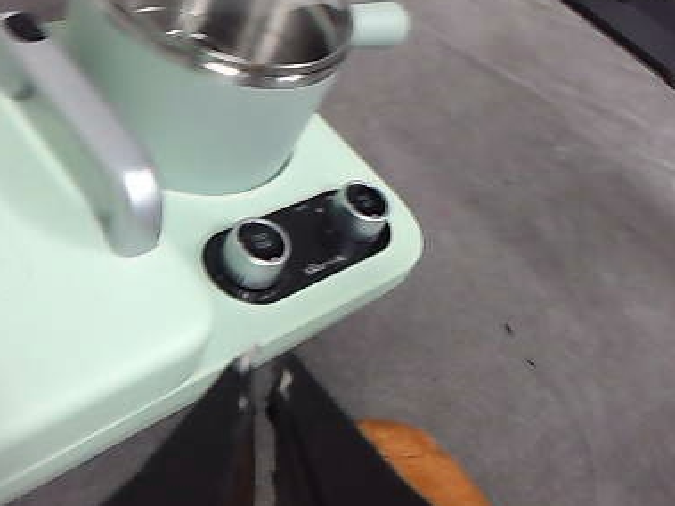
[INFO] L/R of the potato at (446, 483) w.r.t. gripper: Right.
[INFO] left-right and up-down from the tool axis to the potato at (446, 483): Right by 85 millimeters, down by 194 millimeters.
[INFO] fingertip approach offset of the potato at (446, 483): 205 millimeters.
